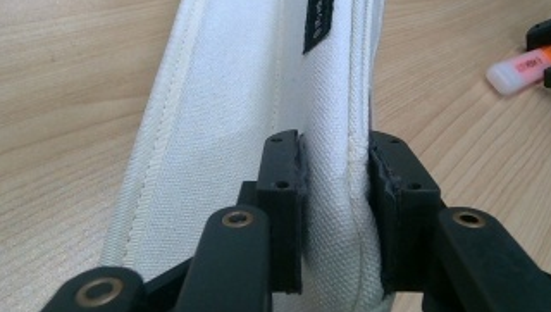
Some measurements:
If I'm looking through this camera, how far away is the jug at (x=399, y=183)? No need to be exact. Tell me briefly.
I don't see a jug.

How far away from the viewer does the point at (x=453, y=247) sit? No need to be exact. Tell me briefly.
Depth: 6 cm.

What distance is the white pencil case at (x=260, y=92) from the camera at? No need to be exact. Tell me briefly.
Looks like 19 cm.

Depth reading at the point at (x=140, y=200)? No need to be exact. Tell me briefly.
Maybe 15 cm.

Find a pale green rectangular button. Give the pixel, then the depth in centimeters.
I can't find the pale green rectangular button in this picture.

